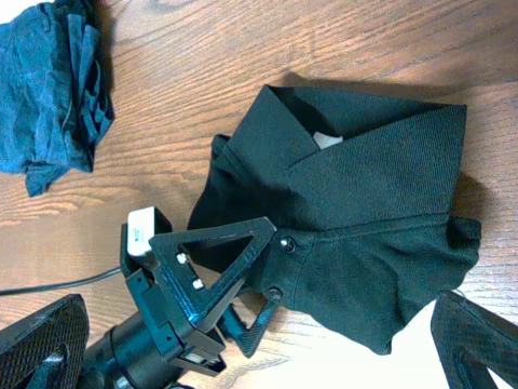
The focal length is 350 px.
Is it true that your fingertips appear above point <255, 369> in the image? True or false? True
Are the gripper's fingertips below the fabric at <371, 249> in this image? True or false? True
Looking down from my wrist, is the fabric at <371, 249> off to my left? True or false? False
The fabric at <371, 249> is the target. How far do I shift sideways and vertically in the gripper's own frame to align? Right: 0.077 m, down: 0.062 m
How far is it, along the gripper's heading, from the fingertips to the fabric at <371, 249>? 0.129 m
